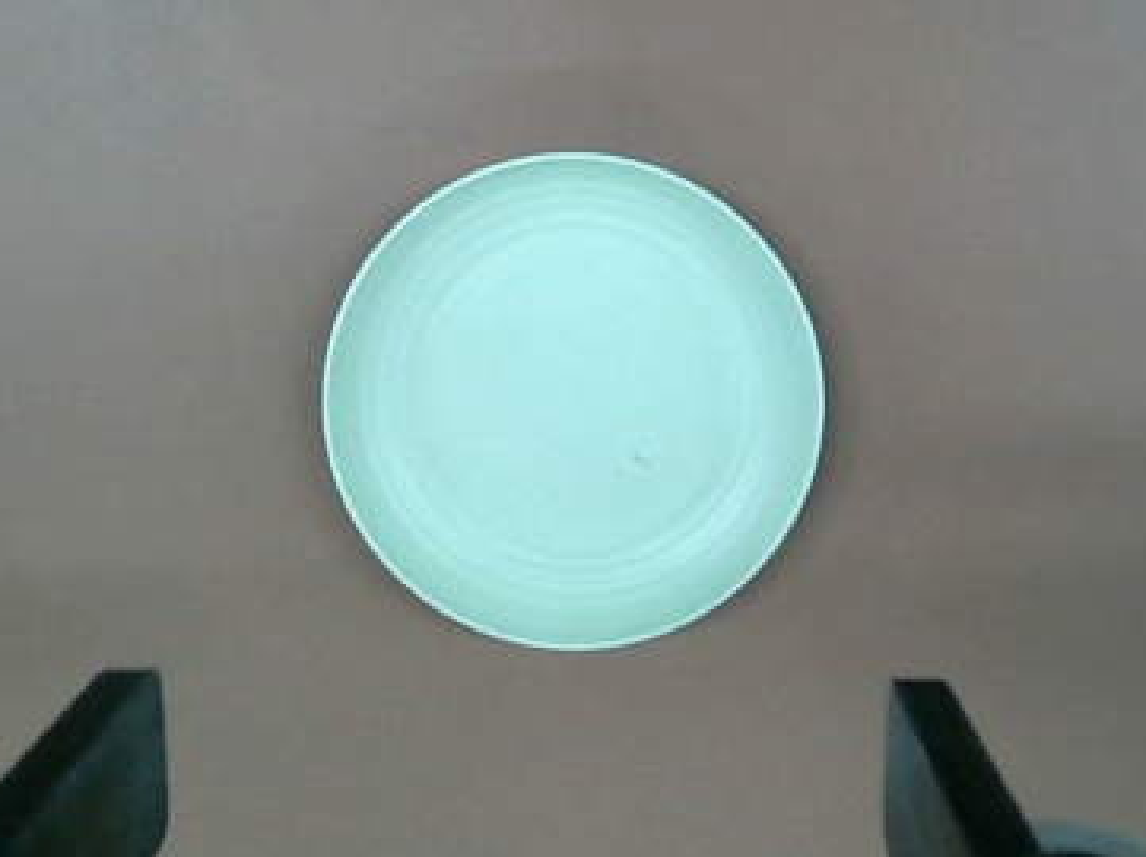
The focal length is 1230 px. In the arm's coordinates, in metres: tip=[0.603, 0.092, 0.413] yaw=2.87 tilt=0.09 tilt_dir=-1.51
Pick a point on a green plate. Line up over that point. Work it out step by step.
Green plate: at (573, 398)
Going straight down, the gripper lands at: (613, 363)
Error right in the picture ≈ -0.019 m
Error up in the picture ≈ -0.017 m
Picture right, in the arm's axes = (cos(yaw), sin(yaw)) = (cos(2.87), sin(2.87)) = (-0.963, 0.268)
Picture up, in the arm's axes = (-sin(yaw), cos(yaw)) = (-0.268, -0.963)
Move = error right · picture right + error up · picture up = -0.019 · (-0.963, 0.268) + (-0.017) · (-0.268, -0.963) = (0.023, 0.011) m
New position = tip + move = (0.603, 0.092) + (0.023, 0.011) = (0.626, 0.103) m
Distance to move = √(0.023² + 0.011²) = 0.025 m
Already lined up (within 0.02 m)? 0.025 ≥ 0.02, so no
